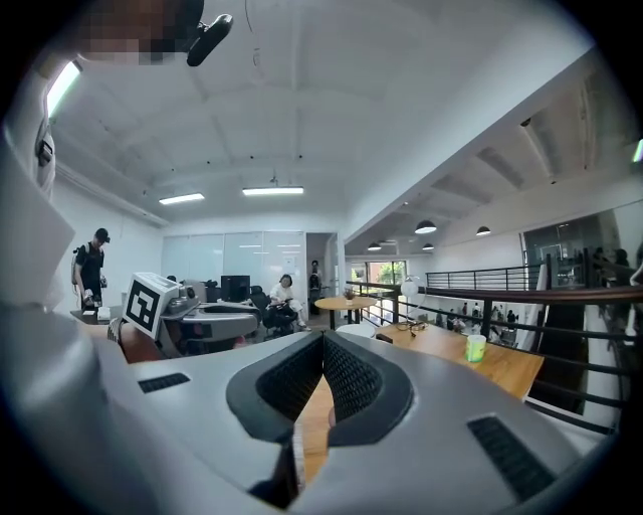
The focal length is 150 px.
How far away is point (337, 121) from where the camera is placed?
214.0 cm

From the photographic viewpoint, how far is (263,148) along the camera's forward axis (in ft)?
8.695

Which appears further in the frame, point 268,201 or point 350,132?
point 268,201

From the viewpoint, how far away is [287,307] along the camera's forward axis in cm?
268.7

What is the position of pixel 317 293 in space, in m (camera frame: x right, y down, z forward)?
(-0.150, 1.059, 4.363)

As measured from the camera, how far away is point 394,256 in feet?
21.612

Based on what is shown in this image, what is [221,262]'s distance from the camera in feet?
11.799

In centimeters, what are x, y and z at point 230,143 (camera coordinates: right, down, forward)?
(-184.8, -227.0, 234.7)

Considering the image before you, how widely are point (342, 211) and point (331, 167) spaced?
133.6 centimetres

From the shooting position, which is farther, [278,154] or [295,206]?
[295,206]

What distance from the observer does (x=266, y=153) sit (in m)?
2.807

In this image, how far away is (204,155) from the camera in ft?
8.075

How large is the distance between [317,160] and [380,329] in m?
3.517

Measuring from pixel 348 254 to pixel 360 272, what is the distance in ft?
3.850

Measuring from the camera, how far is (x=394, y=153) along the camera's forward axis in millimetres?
1776

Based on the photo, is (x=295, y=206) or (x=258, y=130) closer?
(x=258, y=130)

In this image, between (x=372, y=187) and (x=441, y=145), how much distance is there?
60.44 inches
